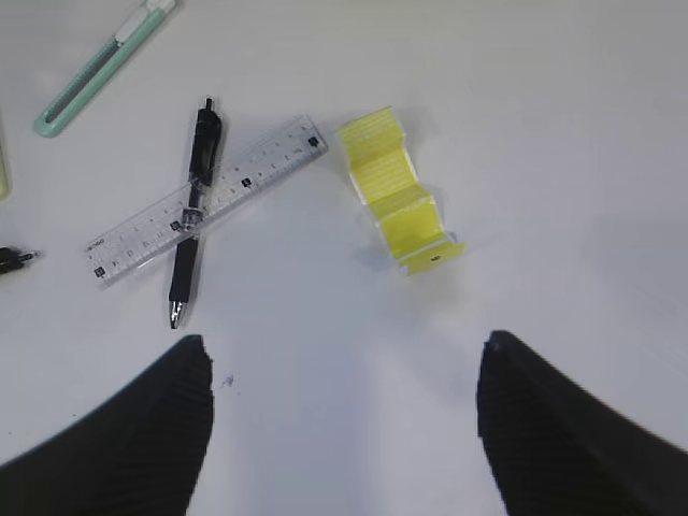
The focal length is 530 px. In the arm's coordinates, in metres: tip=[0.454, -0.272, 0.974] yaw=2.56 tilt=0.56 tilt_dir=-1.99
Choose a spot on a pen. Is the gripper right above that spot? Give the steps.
Pen: at (191, 215)
Going straight down, the gripper lands at: (367, 322)
Error right in the picture ≈ -0.106 m
Error up in the picture ≈ 0.065 m
Picture right, in the arm's axes = (cos(yaw), sin(yaw)) = (cos(2.56), sin(2.56)) = (-0.836, 0.549)
Picture up, in the arm's axes = (-sin(yaw), cos(yaw)) = (-0.549, -0.836)
Move = error right × picture right + error up × picture up = -0.106 × (-0.836, 0.549) + 0.065 × (-0.549, -0.836) = (0.053, -0.113) m
New position = tip + move = (0.454, -0.272) + (0.053, -0.113) = (0.507, -0.385) m
Length of the move = √(0.053² + (-0.113)²) = 0.125 m
Lined up (within 0.02 m)? 0.125 ≥ 0.02, so no
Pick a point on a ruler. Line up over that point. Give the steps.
Ruler: at (247, 178)
Going straight down, the gripper lands at: (367, 322)
Error right in the picture ≈ -0.073 m
Error up in the picture ≈ 0.088 m
Picture right, in the arm's axes = (cos(yaw), sin(yaw)) = (cos(2.56), sin(2.56)) = (-0.836, 0.549)
Picture up, in the arm's axes = (-sin(yaw), cos(yaw)) = (-0.549, -0.836)
Move = error right × picture right + error up × picture up = -0.073 × (-0.836, 0.549) + 0.088 × (-0.549, -0.836) = (0.013, -0.114) m
New position = tip + move = (0.454, -0.272) + (0.013, -0.114) = (0.467, -0.386) m
Length of the move = √(0.013² + (-0.114)²) = 0.115 m
Lined up before the move (within 0.02 m)? 0.115 ≥ 0.02, so no
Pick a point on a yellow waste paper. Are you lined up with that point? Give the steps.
Yellow waste paper: at (399, 199)
Going straight down, the gripper lands at: (367, 322)
Error right in the picture ≈ 0.020 m
Error up in the picture ≈ 0.073 m
Picture right, in the arm's axes = (cos(yaw), sin(yaw)) = (cos(2.56), sin(2.56)) = (-0.836, 0.549)
Picture up, in the arm's axes = (-sin(yaw), cos(yaw)) = (-0.549, -0.836)
Move = error right × picture right + error up × picture up = 0.020 × (-0.836, 0.549) + 0.073 × (-0.549, -0.836) = (-0.057, -0.050) m
New position = tip + move = (0.454, -0.272) + (-0.057, -0.050) = (0.397, -0.322) m
Length of the move = √((-0.057)² + (-0.050)²) = 0.076 m
Lined up (within 0.02 m)? 0.076 ≥ 0.02, so no
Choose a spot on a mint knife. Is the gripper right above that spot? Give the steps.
Mint knife: at (97, 70)
Going straight down, the gripper lands at: (367, 322)
Error right in the picture ≈ -0.180 m
Error up in the picture ≈ 0.169 m
Picture right, in the arm's axes = (cos(yaw), sin(yaw)) = (cos(2.56), sin(2.56)) = (-0.836, 0.549)
Picture up, in the arm's axes = (-sin(yaw), cos(yaw)) = (-0.549, -0.836)
Move = error right × picture right + error up × picture up = -0.180 × (-0.836, 0.549) + 0.169 × (-0.549, -0.836) = (0.058, -0.240) m
New position = tip + move = (0.454, -0.272) + (0.058, -0.240) = (0.512, -0.512) m
Length of the move = √(0.058² + (-0.240)²) = 0.247 m
Lined up (within 0.02 m)? 0.247 ≥ 0.02, so no
